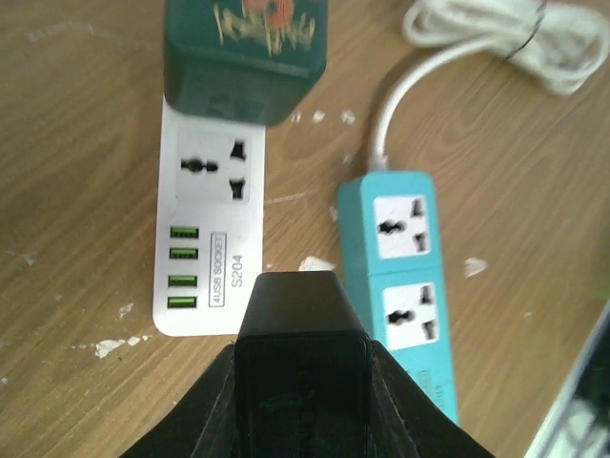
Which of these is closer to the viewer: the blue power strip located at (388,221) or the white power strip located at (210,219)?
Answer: the white power strip
